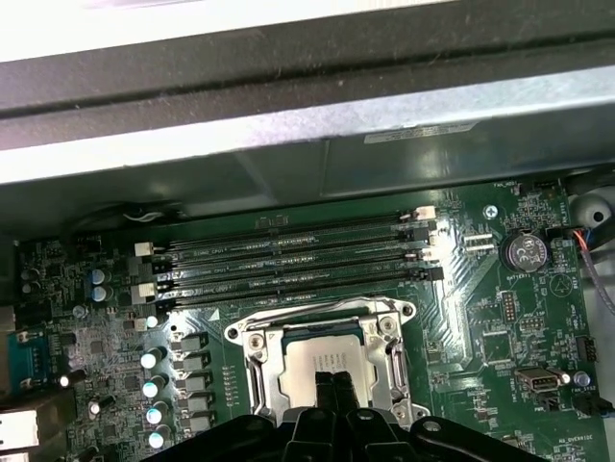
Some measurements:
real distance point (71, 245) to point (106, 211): 5.3 centimeters
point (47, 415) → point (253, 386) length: 9.9 centimeters
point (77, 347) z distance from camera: 20.5 centimeters
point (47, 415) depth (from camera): 18.2 centimeters
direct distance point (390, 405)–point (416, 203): 10.6 centimeters
